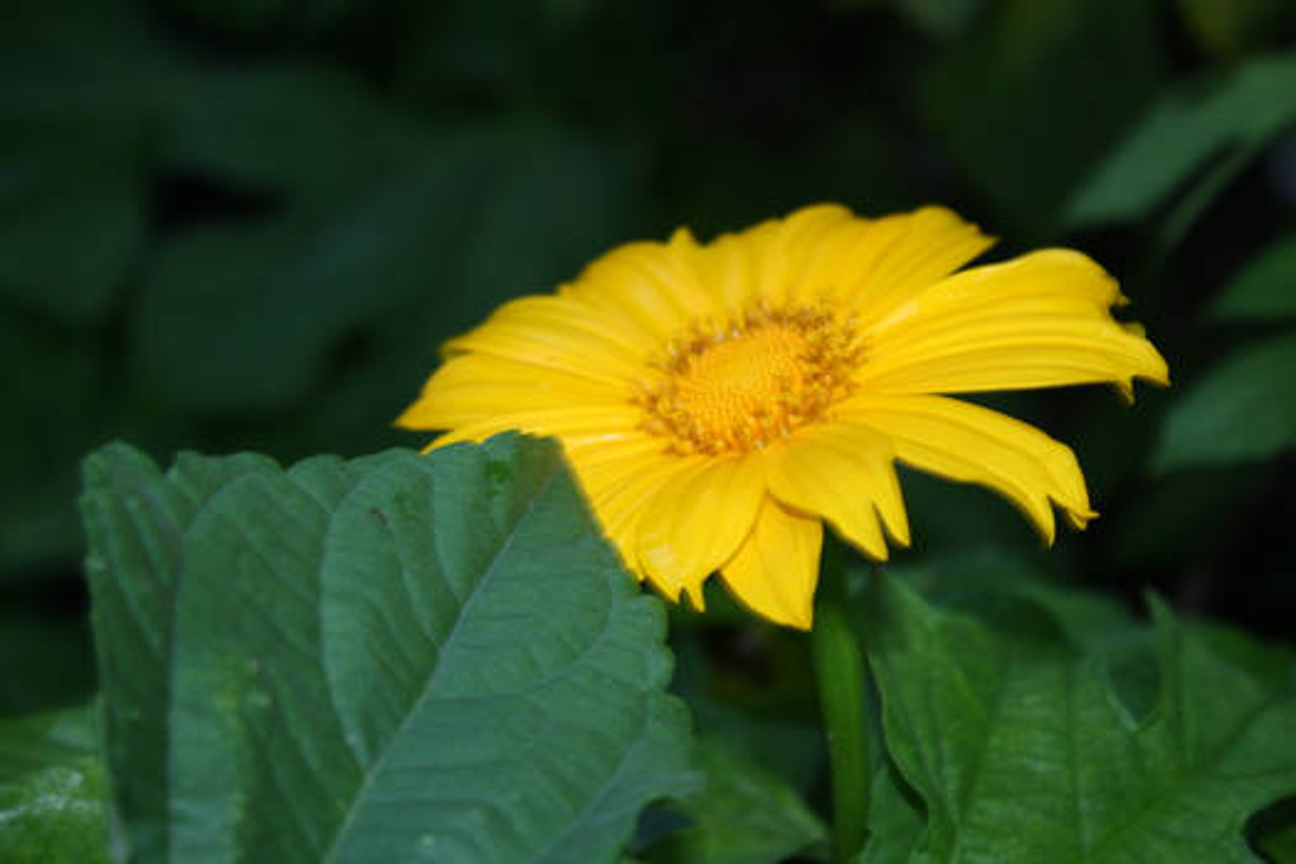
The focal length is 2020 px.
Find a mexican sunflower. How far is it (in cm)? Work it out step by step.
Location: (791, 391)
Opposite edges: (398, 420), (1154, 354)
Size in the image = √((1154 - 398)² + (420 - 354)²) = 759 px
Physical size ≈ 9.4 cm
Distance from the camera = focal length × physical size / size in the image = 2020 × 9.4 / 759 = 25.0 cm
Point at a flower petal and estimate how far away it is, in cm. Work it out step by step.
Location: (1010, 332)
Opposite edges: (865, 344), (1134, 329)
Size in the image = √((1134 - 865)² + (344 - 329)²) = 269 px
Physical size ≈ 3.2 cm
Distance from the camera = focal length × physical size / size in the image = 2020 × 3.2 / 269 = 24.0 cm
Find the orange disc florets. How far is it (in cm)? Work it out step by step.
Location: (749, 378)
Opposite edges: (645, 418), (855, 339)
Size in the image = √((855 - 645)² + (418 - 339)²) = 224 px
Physical size ≈ 2.8 cm
Distance from the camera = focal length × physical size / size in the image = 2020 × 2.8 / 224 = 25.2 cm
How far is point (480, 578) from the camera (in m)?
0.212
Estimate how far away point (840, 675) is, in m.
0.231
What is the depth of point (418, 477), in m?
0.214
